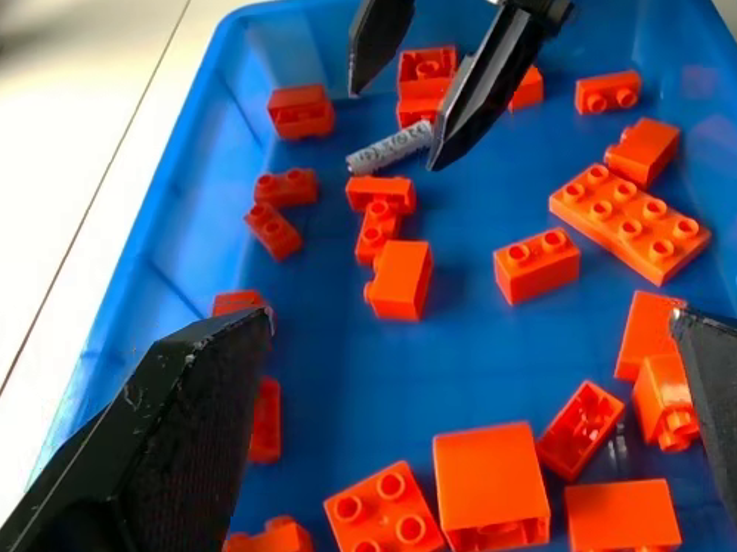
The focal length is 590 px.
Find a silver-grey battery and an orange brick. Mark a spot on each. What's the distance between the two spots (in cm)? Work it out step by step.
Silver-grey battery: pixel (414, 139), depth ≈ 28.8 cm
Orange brick: pixel (381, 520), depth ≈ 18.0 cm
Difference across the image ≈ 14.5 cm
Depth difference = 28.8 − 18.0 = 10.8 cm
Straight-line distance = √(difference across the image² + depth difference²) = √(14.5² + 10.8²) = 18.1 cm
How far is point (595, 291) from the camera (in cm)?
22.9
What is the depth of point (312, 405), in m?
0.22
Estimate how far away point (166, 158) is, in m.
0.23
